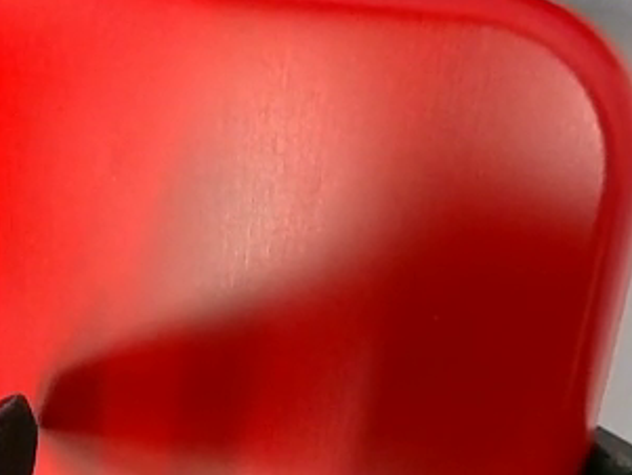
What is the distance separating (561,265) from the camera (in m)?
0.11

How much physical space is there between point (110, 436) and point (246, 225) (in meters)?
0.05

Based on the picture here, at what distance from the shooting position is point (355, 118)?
116mm

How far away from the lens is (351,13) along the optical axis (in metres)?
0.11

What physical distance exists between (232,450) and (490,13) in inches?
3.03

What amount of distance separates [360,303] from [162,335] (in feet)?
0.12

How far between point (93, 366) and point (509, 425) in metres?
0.07

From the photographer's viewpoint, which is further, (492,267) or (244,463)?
(244,463)

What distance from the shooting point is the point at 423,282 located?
11.6 centimetres

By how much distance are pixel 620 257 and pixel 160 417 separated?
78 millimetres

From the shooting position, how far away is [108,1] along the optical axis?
0.13 m

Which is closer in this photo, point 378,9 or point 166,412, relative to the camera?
point 378,9

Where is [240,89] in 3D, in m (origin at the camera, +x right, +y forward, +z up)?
(-0.011, 0.122, 0.021)

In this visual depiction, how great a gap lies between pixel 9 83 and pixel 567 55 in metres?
0.09

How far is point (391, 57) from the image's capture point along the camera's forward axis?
113mm

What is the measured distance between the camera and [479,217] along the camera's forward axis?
0.11m

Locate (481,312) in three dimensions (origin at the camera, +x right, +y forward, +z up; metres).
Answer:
(0.023, 0.113, -0.010)

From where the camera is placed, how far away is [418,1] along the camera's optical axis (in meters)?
0.11

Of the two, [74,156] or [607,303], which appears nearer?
[607,303]

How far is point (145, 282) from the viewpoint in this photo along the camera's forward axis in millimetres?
135

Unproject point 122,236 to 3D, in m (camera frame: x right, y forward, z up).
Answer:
(-0.032, 0.135, 0.000)
